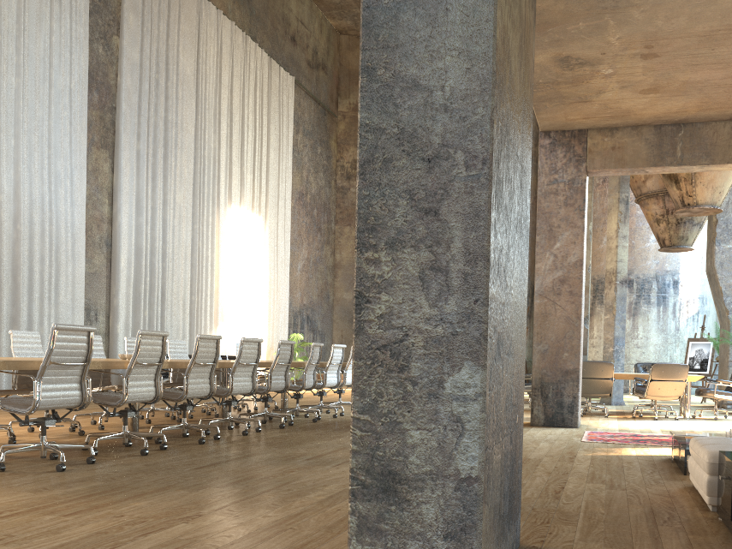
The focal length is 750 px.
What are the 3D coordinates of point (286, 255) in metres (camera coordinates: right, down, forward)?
(-2.22, -0.50, 21.36)

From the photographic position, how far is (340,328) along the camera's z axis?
25295 millimetres

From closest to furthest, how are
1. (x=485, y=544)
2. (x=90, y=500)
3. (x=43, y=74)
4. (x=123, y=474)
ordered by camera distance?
1. (x=485, y=544)
2. (x=90, y=500)
3. (x=123, y=474)
4. (x=43, y=74)

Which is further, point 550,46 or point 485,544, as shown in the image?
point 550,46

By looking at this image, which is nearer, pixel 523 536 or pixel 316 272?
pixel 523 536

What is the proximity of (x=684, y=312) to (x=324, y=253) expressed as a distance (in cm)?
1121

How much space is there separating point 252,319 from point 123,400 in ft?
43.6

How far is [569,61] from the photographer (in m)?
7.81

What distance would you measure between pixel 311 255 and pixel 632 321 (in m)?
9.88

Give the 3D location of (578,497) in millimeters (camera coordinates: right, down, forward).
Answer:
(1330, 1385, 4536)

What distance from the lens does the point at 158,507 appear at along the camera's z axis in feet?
13.1

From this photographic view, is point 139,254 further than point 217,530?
Yes

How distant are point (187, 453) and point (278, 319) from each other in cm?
1465

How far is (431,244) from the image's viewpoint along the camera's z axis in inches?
95.5

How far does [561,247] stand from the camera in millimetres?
9844

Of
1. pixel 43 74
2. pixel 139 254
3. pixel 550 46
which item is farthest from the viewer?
pixel 139 254

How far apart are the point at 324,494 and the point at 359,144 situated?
2.61m

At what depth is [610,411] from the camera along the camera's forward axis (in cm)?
1311

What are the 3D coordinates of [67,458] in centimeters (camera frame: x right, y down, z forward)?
(-232, 142, 577)

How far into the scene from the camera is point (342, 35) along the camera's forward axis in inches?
1037

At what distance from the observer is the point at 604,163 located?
32.1 ft

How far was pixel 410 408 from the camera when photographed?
93.8 inches

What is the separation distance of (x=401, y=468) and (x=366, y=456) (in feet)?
0.41
